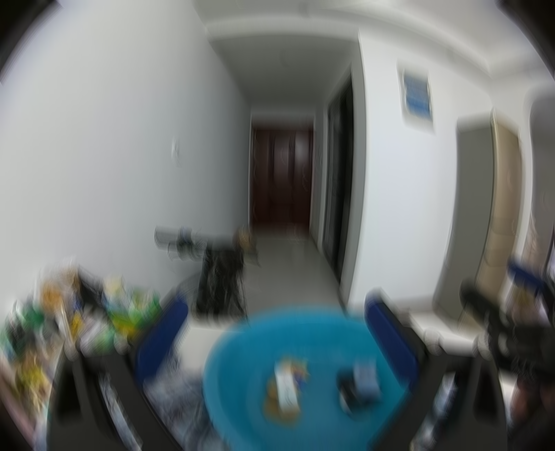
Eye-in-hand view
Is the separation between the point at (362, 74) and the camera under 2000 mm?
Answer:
yep
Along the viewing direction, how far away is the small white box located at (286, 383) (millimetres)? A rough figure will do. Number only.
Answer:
282
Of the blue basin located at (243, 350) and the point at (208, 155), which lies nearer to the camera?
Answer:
blue basin located at (243, 350)
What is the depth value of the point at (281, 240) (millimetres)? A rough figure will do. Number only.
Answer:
3721
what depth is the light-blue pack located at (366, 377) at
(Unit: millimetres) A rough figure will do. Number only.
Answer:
283
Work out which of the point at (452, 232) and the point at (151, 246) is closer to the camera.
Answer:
point at (151, 246)
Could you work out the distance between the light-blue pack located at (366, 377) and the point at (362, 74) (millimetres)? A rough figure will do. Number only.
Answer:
1794
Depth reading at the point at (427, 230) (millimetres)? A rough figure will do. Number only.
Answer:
1435
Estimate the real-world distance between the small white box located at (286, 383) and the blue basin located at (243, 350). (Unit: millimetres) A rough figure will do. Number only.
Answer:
99
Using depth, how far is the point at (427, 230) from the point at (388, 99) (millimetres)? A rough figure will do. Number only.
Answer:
1084
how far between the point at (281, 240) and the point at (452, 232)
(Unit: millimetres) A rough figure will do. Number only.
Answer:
2739
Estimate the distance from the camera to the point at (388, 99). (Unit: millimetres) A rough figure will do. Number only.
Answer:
1193
